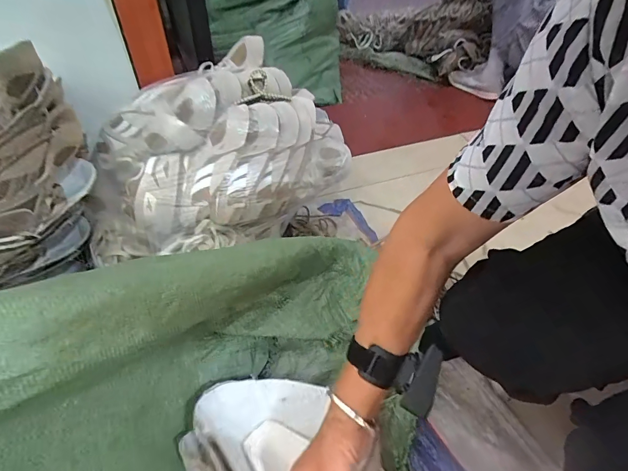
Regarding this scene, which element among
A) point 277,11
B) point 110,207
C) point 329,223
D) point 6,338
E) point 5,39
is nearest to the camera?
point 6,338

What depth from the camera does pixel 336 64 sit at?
1.55 m

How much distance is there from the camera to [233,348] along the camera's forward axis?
0.56m

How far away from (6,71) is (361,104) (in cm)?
121.7

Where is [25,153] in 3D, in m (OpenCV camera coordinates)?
(-0.401, -0.114, 0.488)

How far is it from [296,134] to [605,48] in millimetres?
502

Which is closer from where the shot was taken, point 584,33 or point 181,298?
point 584,33

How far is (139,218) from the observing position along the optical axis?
572 mm

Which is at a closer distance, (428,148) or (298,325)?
(298,325)

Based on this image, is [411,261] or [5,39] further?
[5,39]

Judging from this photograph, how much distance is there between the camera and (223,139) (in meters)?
0.57

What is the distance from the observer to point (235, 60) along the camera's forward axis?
29.58 inches

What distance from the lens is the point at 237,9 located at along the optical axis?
1381 mm

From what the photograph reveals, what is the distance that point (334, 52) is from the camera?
151.6 cm

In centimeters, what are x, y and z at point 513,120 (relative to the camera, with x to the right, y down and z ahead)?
(13.3, -7.7, 23.4)

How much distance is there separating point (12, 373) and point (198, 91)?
45.5cm

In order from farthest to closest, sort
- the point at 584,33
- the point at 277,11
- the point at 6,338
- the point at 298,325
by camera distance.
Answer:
the point at 277,11
the point at 298,325
the point at 6,338
the point at 584,33

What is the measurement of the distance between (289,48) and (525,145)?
135.0cm

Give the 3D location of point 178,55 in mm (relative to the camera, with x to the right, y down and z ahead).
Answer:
(-706, -939, 1830)

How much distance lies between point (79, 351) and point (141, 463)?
187mm

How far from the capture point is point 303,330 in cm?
54.2

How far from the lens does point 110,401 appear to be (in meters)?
0.41

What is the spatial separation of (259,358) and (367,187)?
1.990ft
